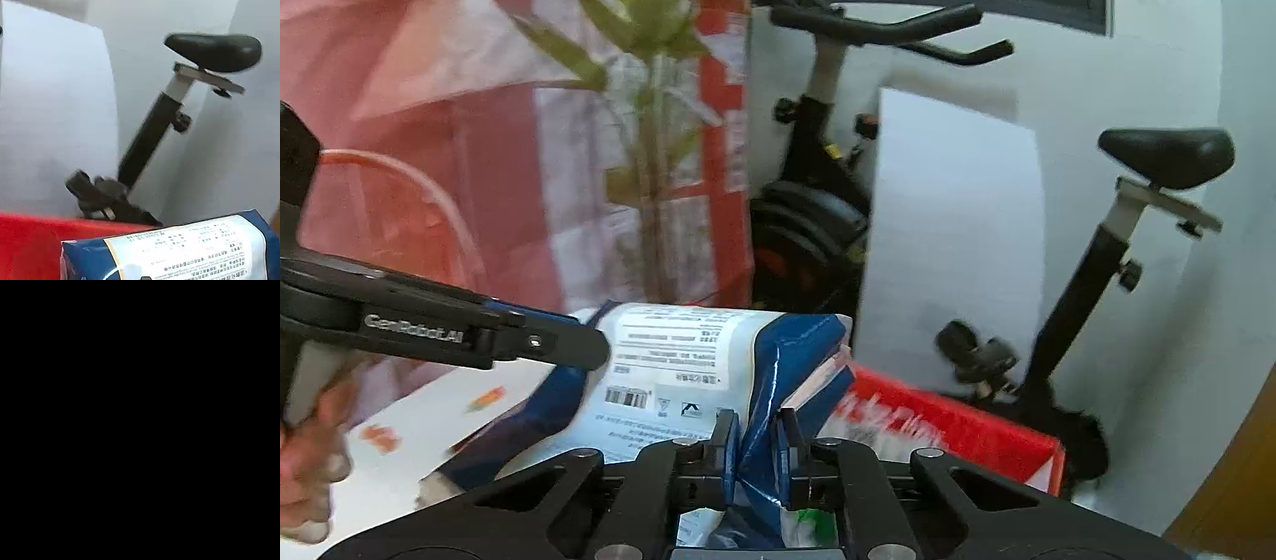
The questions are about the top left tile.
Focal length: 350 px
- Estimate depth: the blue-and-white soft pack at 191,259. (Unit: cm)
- Roughly 16.8 centimeters.
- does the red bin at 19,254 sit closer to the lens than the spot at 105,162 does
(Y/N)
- Y
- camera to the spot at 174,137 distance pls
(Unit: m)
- Its depth is about 1.258 meters.
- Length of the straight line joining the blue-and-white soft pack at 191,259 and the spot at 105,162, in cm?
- 73.5 centimeters or so.
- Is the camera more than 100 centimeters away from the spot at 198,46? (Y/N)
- N
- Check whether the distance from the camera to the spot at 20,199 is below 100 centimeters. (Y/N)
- Y
